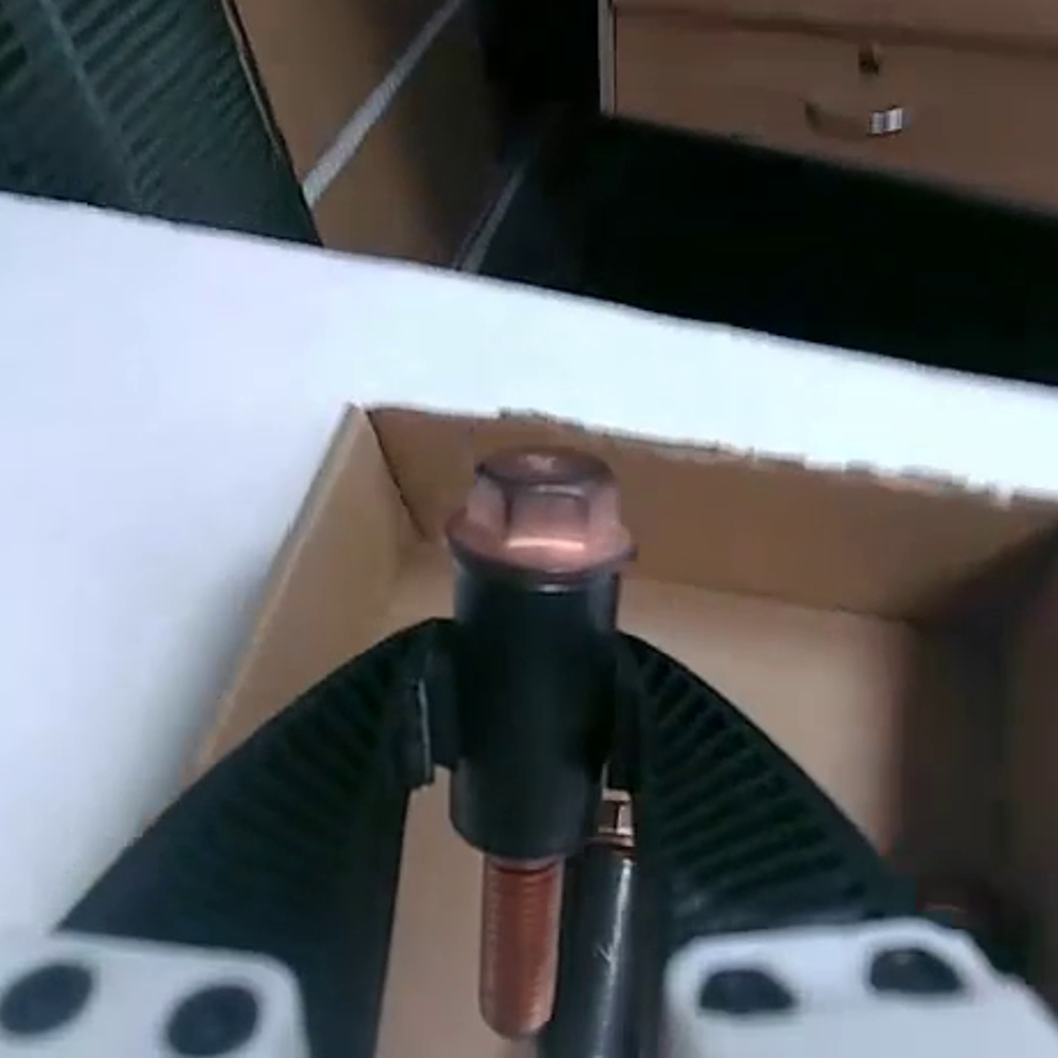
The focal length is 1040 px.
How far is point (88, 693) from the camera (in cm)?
24.6
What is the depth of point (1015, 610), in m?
0.226
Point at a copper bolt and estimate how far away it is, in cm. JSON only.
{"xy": [518, 891], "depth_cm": 13.1}
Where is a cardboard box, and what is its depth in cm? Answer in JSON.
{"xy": [918, 633], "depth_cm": 23.3}
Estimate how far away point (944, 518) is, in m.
0.213
